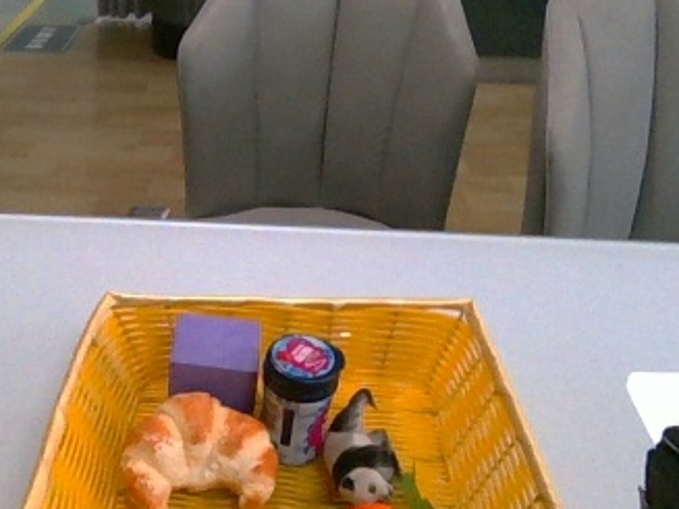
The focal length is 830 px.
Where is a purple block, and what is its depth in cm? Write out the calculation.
Position in the image: (216, 352)
Edge pixels: (171, 357), (257, 368)
Size in pixels = √((257 - 171)² + (368 - 357)²) = 87 px
Physical size ≈ 5.7 cm
Distance from the camera = focal length × physical size / size in pixels = 830 × 5.7 / 87 = 54.4 cm
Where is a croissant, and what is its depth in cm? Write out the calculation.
Position in the image: (198, 445)
Edge pixels: (124, 462), (272, 445)
Size in pixels = √((272 - 124)² + (462 - 445)²) = 149 px
Physical size ≈ 9.2 cm
Distance from the camera = focal length × physical size / size in pixels = 830 × 9.2 / 149 = 51.2 cm
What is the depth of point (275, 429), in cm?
52.7
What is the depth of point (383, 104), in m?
1.171
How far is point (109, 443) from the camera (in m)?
0.537
